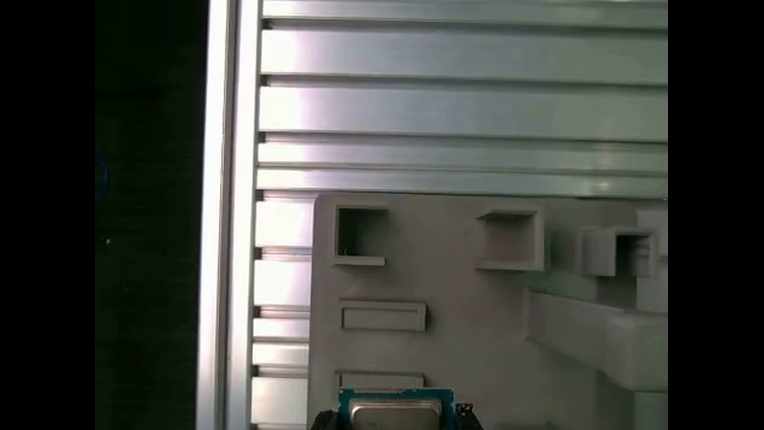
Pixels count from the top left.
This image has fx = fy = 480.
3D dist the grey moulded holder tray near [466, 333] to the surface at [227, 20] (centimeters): 26.9
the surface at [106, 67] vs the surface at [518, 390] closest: surface at [518, 390]
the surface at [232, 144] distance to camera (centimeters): 33.0
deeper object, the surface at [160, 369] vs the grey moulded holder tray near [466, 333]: surface at [160, 369]
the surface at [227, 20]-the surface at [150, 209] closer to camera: surface at [227, 20]
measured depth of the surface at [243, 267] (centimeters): 32.0
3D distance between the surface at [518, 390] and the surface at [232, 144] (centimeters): 25.5
